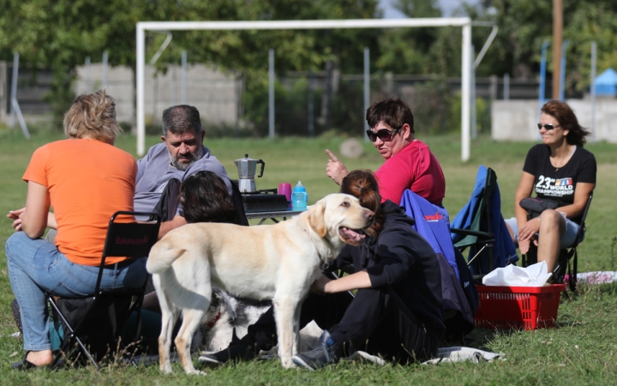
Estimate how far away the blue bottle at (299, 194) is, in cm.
1221.9
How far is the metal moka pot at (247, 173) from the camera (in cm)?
1199.2
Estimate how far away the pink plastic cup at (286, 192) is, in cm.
1282.0
